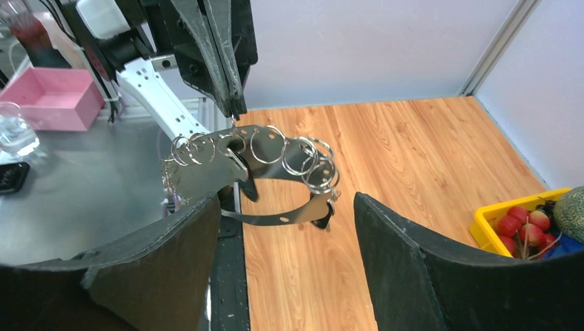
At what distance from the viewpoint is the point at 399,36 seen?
29.18 inches

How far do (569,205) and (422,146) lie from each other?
300mm

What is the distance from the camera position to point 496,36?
0.781 meters

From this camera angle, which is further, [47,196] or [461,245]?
[47,196]

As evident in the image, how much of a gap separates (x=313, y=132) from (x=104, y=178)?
1.606 feet

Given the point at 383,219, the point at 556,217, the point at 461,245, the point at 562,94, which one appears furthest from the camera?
the point at 562,94

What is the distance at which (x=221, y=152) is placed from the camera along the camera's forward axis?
0.568 feet

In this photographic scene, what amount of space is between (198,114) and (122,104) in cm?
19.6

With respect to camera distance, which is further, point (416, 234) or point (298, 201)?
point (298, 201)

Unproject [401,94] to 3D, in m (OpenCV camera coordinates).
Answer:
(0.341, -0.212, 0.896)

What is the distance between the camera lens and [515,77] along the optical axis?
0.765 metres

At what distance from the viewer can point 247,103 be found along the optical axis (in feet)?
2.745

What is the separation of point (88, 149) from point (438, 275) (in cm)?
79.0

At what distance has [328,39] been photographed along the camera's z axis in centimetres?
71.8

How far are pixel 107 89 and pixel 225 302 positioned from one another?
577 mm

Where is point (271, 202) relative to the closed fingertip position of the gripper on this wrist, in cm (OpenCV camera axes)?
(-3.1, 6.3, 47.4)

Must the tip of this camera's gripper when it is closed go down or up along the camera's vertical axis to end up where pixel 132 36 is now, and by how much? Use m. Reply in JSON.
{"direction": "up", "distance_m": 0.233}

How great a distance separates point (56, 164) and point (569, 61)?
114.7 centimetres

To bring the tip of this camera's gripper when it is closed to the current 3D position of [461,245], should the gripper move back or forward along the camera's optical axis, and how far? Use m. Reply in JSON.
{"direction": "back", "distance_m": 0.070}

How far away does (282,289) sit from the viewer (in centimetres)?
52.0

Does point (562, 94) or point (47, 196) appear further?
point (562, 94)

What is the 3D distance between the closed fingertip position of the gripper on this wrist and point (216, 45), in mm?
97

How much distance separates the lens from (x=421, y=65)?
821 millimetres

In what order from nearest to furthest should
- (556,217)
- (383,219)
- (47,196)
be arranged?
(383,219), (556,217), (47,196)

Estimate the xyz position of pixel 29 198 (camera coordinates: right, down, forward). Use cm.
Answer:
(-52.6, 7.0, 59.3)

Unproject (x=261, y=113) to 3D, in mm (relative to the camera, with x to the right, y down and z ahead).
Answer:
(-73, -133, 785)

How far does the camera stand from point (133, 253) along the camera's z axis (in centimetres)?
7.5
